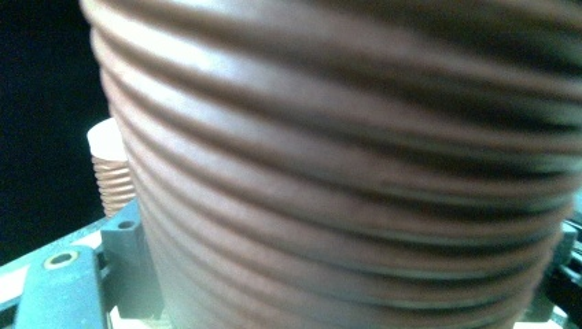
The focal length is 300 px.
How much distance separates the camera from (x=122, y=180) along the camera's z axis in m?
0.134

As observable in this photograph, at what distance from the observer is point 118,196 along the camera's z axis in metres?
0.138
